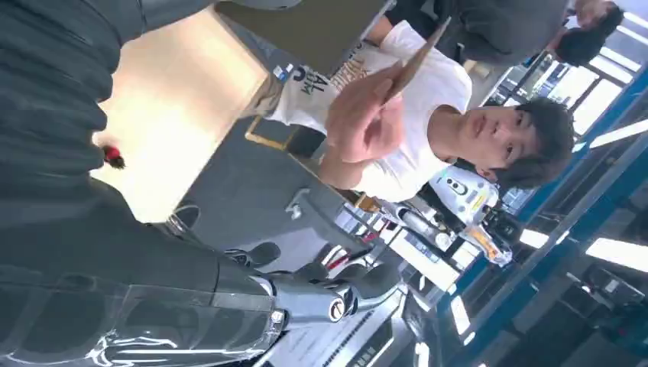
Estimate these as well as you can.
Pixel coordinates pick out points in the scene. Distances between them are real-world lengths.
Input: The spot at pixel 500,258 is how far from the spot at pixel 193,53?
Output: I'd say 171.6 cm.
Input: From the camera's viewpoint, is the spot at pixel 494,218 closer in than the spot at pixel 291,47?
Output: Nope
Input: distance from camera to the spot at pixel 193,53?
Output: The camera is 46.7 cm from the spot at pixel 193,53.
